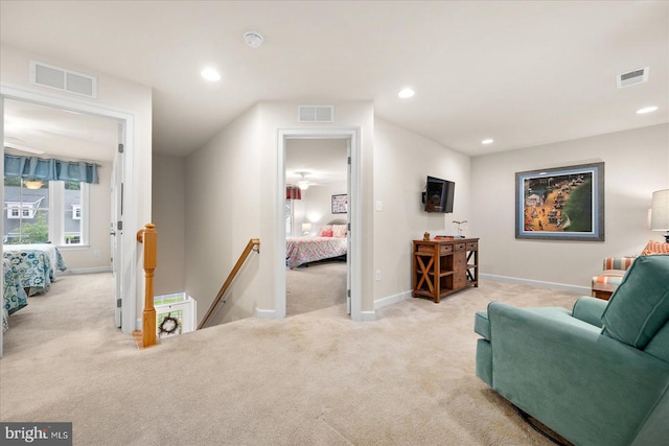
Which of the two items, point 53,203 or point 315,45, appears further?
point 53,203

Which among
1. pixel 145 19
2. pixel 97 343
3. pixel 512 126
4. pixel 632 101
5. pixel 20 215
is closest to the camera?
pixel 145 19

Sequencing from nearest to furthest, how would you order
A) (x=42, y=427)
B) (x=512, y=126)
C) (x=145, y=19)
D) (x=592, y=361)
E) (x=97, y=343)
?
(x=592, y=361)
(x=42, y=427)
(x=145, y=19)
(x=97, y=343)
(x=512, y=126)

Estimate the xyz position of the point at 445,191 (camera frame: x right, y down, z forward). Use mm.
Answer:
(1779, -501, 4383)

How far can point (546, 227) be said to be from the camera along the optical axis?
455cm

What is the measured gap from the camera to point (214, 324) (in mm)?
4195

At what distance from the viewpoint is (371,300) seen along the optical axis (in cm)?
303

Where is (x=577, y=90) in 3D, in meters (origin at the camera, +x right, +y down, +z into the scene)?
(2.45, -1.34, 2.76)

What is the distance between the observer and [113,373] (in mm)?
1894

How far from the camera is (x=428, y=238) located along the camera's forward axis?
399cm

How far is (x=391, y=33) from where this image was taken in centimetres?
197

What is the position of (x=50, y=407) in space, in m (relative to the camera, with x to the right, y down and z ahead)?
(-1.59, 1.04, 1.54)

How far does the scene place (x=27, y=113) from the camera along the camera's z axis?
3.36 metres

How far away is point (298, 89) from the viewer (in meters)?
2.77

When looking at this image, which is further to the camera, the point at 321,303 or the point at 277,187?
the point at 321,303

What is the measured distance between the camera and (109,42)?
2.06 m

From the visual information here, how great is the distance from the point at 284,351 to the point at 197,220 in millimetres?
3605

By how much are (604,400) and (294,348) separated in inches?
74.9

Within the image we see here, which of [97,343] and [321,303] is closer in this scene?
[97,343]

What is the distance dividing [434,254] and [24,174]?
7.33 meters

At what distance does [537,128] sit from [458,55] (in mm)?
2499

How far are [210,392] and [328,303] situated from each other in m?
2.08

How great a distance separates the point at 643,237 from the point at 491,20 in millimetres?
4068
